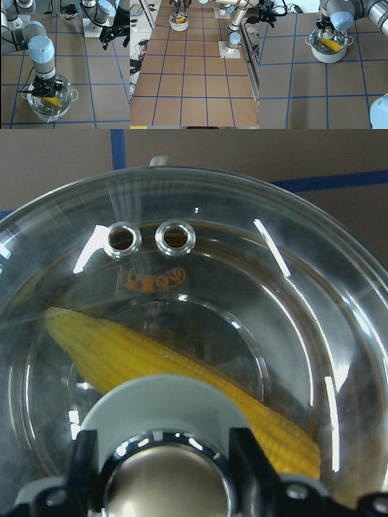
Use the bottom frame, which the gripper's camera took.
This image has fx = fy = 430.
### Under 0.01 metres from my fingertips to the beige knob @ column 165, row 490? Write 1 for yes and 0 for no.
0

